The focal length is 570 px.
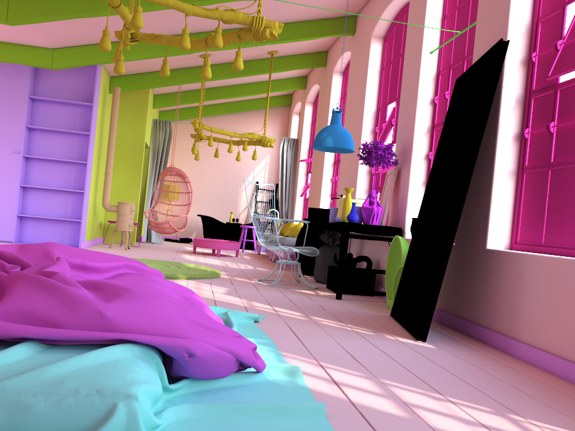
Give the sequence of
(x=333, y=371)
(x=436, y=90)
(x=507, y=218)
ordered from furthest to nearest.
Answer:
(x=436, y=90), (x=507, y=218), (x=333, y=371)

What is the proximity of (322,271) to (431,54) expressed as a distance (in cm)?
298

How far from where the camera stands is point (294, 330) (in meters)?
4.04

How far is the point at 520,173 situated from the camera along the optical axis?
4.39 meters

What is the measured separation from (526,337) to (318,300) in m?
2.37

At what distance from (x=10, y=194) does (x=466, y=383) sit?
811 cm

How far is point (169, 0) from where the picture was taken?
15.2 ft

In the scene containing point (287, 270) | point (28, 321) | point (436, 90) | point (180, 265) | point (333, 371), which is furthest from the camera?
point (287, 270)

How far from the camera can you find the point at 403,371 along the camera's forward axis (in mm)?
3135

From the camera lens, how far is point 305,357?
3258mm

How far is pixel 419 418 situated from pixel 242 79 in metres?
10.9

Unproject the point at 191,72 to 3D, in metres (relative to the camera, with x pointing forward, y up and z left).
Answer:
(10.70, 2.66, 1.77)

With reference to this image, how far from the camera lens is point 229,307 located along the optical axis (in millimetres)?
4781

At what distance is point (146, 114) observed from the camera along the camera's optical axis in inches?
454

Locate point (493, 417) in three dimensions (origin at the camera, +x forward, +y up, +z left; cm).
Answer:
(247, -87, -89)

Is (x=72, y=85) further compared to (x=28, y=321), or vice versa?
(x=72, y=85)

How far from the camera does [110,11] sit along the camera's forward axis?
21.6 ft

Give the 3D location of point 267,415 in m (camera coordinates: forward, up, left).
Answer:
(2.19, -0.77, 0.08)

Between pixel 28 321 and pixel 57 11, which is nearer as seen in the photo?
pixel 28 321

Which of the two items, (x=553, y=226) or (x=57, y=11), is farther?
(x=57, y=11)

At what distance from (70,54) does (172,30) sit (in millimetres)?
1522

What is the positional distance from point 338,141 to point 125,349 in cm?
507

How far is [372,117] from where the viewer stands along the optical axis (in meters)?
8.22
